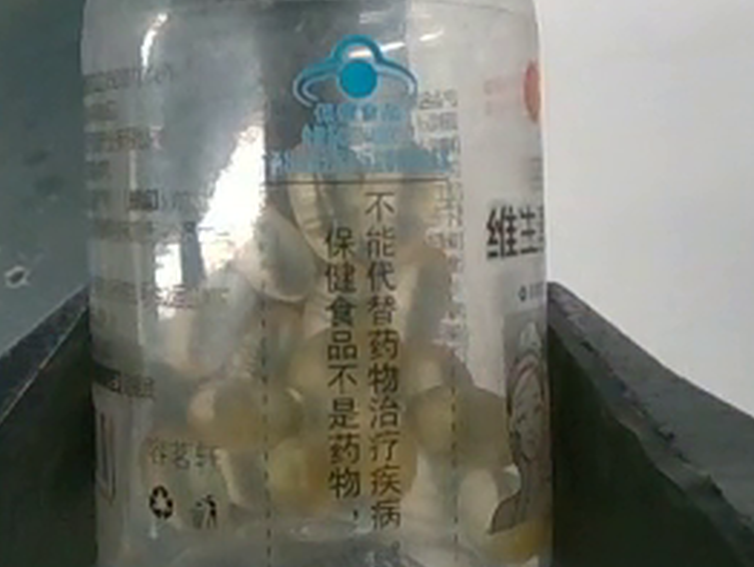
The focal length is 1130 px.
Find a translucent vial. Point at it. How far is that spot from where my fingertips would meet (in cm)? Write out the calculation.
Where the fingertips would meet: at (329, 307), depth ~ 14.9 cm
Translucent vial: at (315, 99), depth ~ 10.7 cm
Ahead = object depth - fingertip depth = 10.7 - 14.9 = -4.2 cm
Right of the fingertips ~ -0.1 cm
Down from the fingertips ~ -2.4 cm
Distance = sqrt(ahead**2 + right**2 + down**2) = sqrt((-4.2)**2 + (-0.1)**2 + (-2.4)**2) = 4.8 cm
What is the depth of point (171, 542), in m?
0.109
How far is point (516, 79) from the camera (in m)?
0.118
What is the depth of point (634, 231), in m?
0.463
